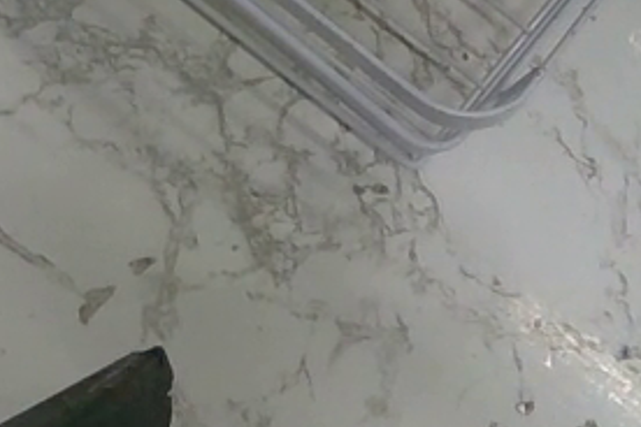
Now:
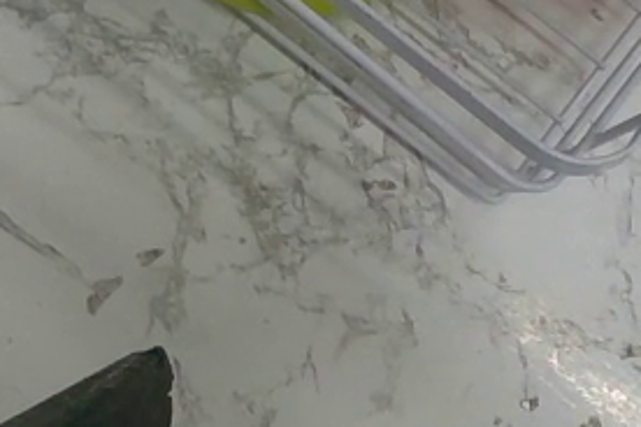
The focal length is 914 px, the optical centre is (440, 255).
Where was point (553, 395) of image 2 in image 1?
[549, 398]
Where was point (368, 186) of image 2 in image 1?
[360, 191]
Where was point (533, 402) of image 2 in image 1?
[528, 406]
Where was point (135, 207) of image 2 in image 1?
[127, 216]
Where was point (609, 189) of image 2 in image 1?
[604, 190]
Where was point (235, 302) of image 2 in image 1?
[228, 310]
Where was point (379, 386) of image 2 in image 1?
[374, 392]
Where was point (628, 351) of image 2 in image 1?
[624, 353]
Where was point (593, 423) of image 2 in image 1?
[589, 426]
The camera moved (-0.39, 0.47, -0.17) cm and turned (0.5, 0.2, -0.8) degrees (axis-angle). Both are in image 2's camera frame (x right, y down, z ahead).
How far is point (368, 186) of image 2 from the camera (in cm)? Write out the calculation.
Match in image 1: (360, 191)
Lens distortion: small
With the camera's turn undone = (360, 191) rotated by (-0.5, -0.2, 0.8) degrees = (358, 198)
Shift in y = 198 - 186 = 12 px
Pixels from centre = 198 - 255 = -57 px
Depth = (focal length * move down - pixels from centre * move ahead) / shift = (914 * 0.47 - (-57) * (-0.17)) / 12 = (429.58 - 9.69) / 12 = 419.89 / 12 = 35.0 cm
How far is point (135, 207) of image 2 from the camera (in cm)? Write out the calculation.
Match in image 1: (127, 216)
Lens distortion: small
With the camera's turn undone = (127, 216) rotated by (-0.5, -0.2, 0.8) degrees = (124, 220)
Shift in y = 220 - 207 = 13 px
Pixels from centre = 220 - 255 = -35 px
Depth = (focal length * move down - pixels from centre * move ahead) / shift = (914 * 0.47 - (-35) * (-0.17)) / 13 = (429.58 - 5.95) / 13 = 423.63 / 13 = 32.6 cm
